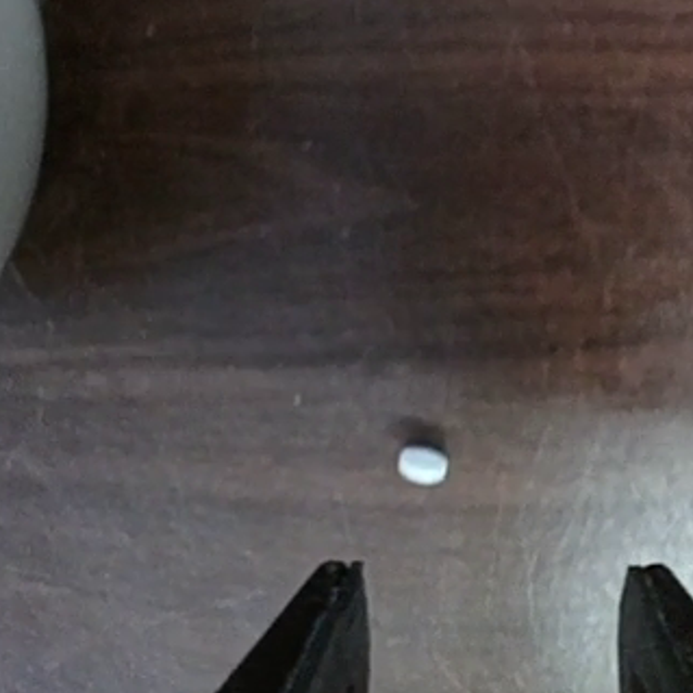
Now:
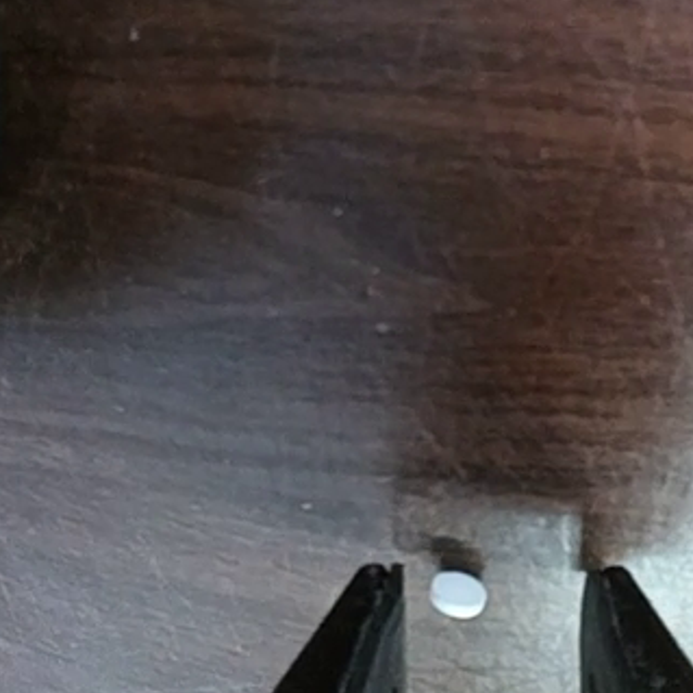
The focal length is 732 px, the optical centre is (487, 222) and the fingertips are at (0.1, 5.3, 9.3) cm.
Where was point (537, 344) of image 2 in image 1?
[465, 234]
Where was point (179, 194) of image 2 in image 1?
[188, 147]
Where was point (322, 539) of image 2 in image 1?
[310, 431]
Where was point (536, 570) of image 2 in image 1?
[490, 438]
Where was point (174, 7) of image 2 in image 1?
[179, 7]
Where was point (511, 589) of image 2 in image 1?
[470, 462]
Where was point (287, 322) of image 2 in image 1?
[273, 238]
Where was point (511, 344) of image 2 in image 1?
[445, 235]
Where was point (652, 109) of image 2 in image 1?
[533, 40]
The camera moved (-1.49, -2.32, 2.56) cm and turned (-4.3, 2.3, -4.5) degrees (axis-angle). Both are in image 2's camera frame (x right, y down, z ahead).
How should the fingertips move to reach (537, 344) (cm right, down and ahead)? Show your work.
Same point in image 1: (465, 234)
Lens distortion: small
Without the rotation = (465, 234) rotated by (4.3, -2.3, 4.5) degrees = (437, 176)
Shift in y = 176 - 344 = -168 px
Pixels from centre = 176 - 222 = -46 px
Depth = (focal length * move down - pixels from centre * move ahead) / shift = (732 * (-2.32) - (-46) * 2.56) / (-168) = (-1698.24 - (-117.76)) / (-168) = -1580.48 / (-168) = 9.4 cm
Right of the camera = (x - centre x) * depth / focal length = (537 - 487) * 9.4 / 732 = 0.6 cm
Down from the camera = (y - centre y) * depth / focal length = (344 - 222) * 9.4 / 732 = 1.6 cm
Offset = (right, down, depth) - fingertips = (0.6, 1.6, 9.4) - (0.1, 5.3, 9.3) = (0.5, -3.7, 0.1) cm
Between the fingers? no
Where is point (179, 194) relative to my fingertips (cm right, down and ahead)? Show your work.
Same point in image 1: (188, 147)
Lens distortion: significant, but it mostly cancels in the depth
Without the rotation = (188, 147) rotated by (4.3, -2.3, 4.5) degrees = (159, 64)
Shift in y = 64 - 194 = -130 px
Pixels from centre = 64 - 222 = -158 px
Depth = (focal length * move down - pixels from centre * move ahead) / shift = (732 * (-2.32) - (-158) * 2.56) / (-130) = (-1698.24 - (-404.48)) / (-130) = -1293.76 / (-130) = 10.0 cm
Right of the camera ≈ -4.5 cm
Down from the camera ≈ -0.4 cm
Offset = (right, down, depth) - fingertips = (-4.5, -0.4, 10.0) - (0.1, 5.3, 9.3) = (-4.6, -5.7, 0.7) cm
Between the fingers? no
